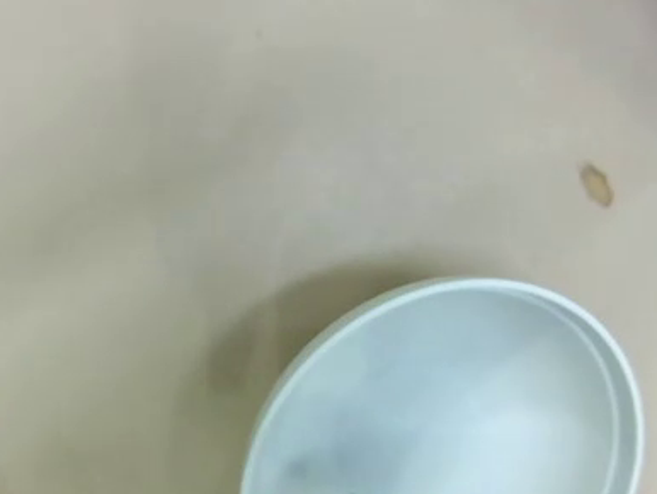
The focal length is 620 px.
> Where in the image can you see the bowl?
(474, 409)
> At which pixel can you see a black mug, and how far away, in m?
I can't answer that: there isn't a black mug in the photo.
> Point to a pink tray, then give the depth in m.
I can't answer that: there isn't a pink tray in the photo.
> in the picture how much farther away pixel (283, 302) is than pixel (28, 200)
Pixel (283, 302) is 0.028 m farther back.
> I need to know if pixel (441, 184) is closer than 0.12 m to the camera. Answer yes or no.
No.
